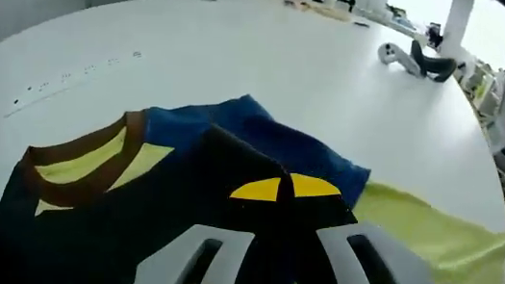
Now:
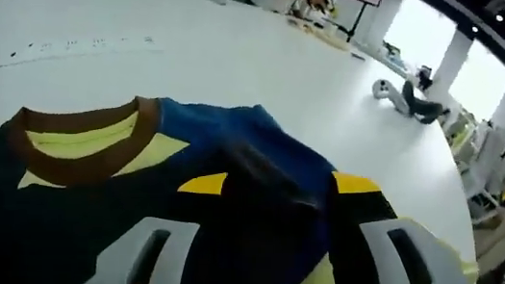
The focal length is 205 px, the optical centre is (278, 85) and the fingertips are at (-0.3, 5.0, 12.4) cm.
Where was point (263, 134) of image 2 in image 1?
[250, 125]
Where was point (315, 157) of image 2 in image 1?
[307, 140]
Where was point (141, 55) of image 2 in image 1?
[133, 70]
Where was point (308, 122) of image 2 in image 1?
[315, 101]
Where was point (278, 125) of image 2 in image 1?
[266, 113]
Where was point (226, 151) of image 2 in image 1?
[209, 150]
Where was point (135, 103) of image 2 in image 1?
[124, 119]
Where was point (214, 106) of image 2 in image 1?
[202, 105]
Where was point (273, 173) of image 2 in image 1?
[257, 166]
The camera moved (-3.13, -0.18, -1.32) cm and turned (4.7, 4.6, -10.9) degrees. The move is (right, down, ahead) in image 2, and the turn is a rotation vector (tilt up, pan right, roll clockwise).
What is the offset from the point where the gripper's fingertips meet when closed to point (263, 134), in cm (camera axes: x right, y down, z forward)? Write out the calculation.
Same point in image 1: (250, 125)
Lens distortion: small
With the camera's turn undone = (250, 125) rotated by (-4.7, -4.6, 10.9) degrees = (223, 136)
Parallax in x = 223 - 263 = -40 px
Pixels from centre = 223 - 278 = -55 px
Depth = (focal length * move right - pixels from centre * move ahead) / parallax = (205 * (-3.13) - (-55) * (-1.32)) / (-40) = (-641.65 - 72.6) / (-40) = -714.25 / (-40) = 17.9 cm
Right of the camera ~ -1.4 cm
Down from the camera ~ 4.4 cm
Offset = (right, down, depth) - fingertips = (-1.4, 4.4, 17.9) - (-0.3, 5.0, 12.4) = (-1.1, -0.6, 5.5) cm
Is that point where the fingertips would close? no
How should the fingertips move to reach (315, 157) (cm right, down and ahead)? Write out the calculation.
Same point in image 1: (307, 140)
Lens distortion: small
With the camera's turn undone = (307, 140) rotated by (-4.7, -4.6, 10.9) degrees = (278, 161)
Parallax in x = 278 - 315 = -37 px
Pixels from centre = 278 - 278 = 0 px
Depth = (focal length * move right - pixels from centre * move ahead) / parallax = (205 * (-3.13) - 0 * (-1.32)) / (-37) = (-641.65 - 0) / (-37) = -641.65 / (-37) = 17.3 cm
Right of the camera ~ 3.3 cm
Down from the camera ~ 6.5 cm
Offset = (right, down, depth) - fingertips = (3.3, 6.5, 17.3) - (-0.3, 5.0, 12.4) = (3.6, 1.5, 4.9) cm
Is that point where the fingertips would close? no
